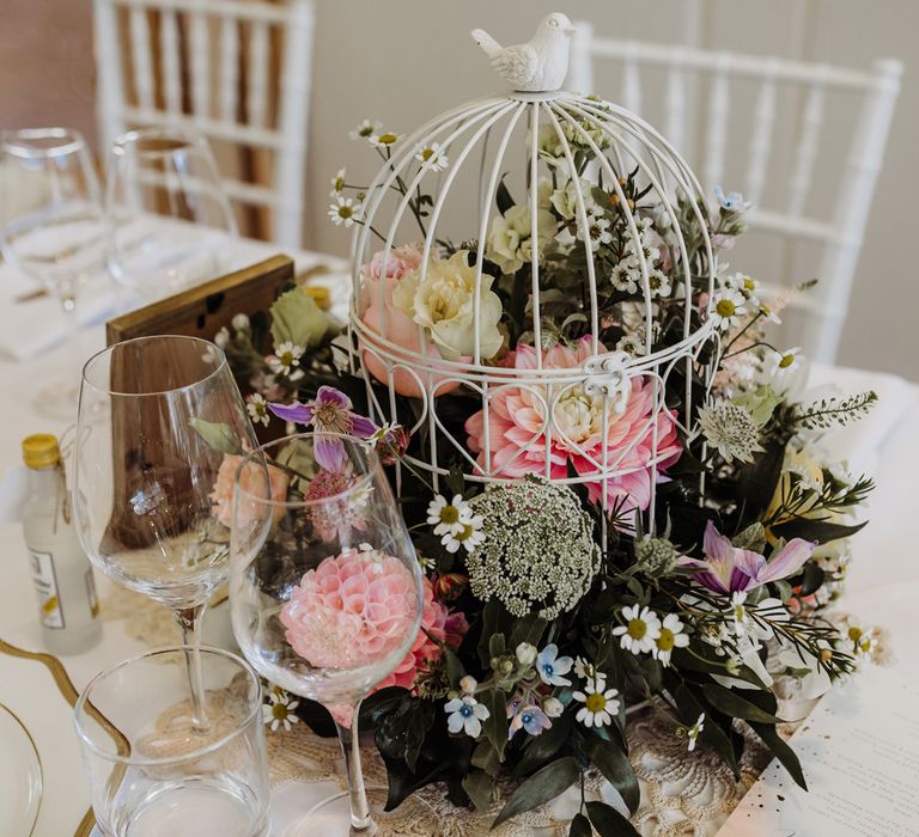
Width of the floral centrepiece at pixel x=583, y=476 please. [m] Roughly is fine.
Somewhere near 0.33 meters.
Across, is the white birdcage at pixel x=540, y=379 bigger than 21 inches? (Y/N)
N
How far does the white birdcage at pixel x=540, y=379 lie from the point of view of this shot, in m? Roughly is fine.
0.93 meters, roughly.
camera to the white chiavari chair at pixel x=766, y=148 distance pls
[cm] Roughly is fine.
Its depth is about 177 centimeters.
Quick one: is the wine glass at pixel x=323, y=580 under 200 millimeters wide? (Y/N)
Y
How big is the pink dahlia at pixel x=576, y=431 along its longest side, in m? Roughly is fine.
I make the pink dahlia at pixel x=576, y=431 about 0.12 meters.
